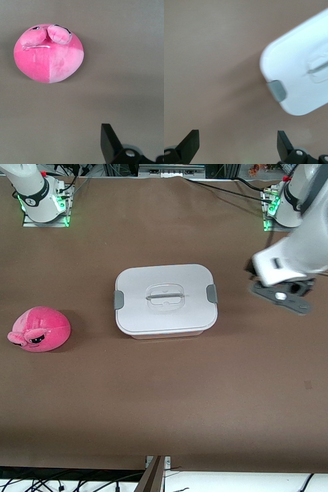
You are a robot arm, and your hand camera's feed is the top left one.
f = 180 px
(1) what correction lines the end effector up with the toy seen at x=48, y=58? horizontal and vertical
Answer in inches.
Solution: 0.7 in to the left, 1.7 in up
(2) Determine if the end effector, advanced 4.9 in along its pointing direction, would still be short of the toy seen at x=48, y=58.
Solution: Yes
